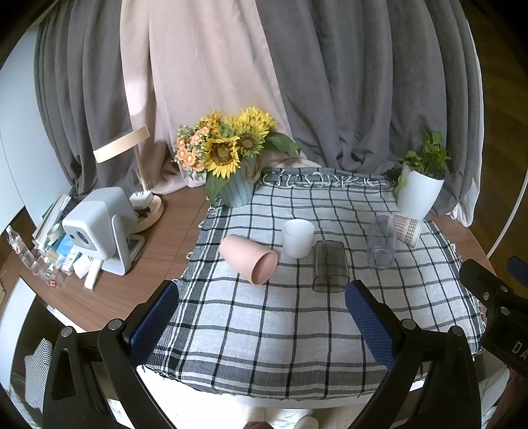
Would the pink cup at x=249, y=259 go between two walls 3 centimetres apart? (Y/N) N
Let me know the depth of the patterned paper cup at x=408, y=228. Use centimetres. 39.7 centimetres
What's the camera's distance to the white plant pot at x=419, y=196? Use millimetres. 439 millimetres
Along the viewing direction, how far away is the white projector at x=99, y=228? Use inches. 13.1 inches
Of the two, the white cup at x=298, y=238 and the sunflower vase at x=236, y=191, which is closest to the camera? the white cup
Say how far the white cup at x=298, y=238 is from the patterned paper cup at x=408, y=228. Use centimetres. 28.5 centimetres
